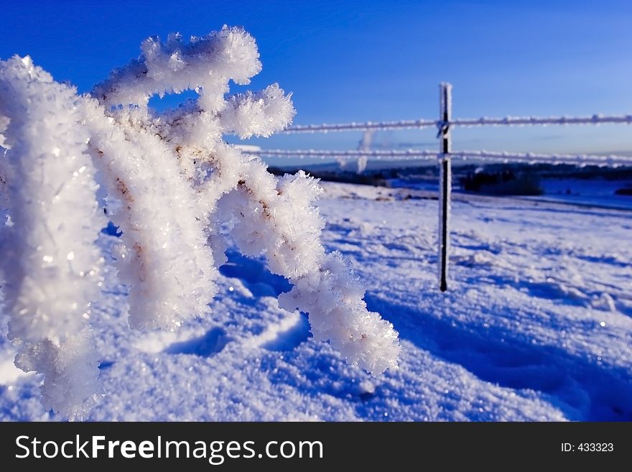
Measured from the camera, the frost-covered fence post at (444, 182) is 4.09 m away.
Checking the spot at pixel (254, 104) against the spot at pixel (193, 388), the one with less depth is the spot at pixel (254, 104).
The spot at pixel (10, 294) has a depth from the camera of 1.58 m.
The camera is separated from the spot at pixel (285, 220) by 1.81 m.
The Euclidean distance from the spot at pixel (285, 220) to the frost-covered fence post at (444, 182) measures 2.46 m.
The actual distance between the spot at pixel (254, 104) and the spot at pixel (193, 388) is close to 1.39 m.
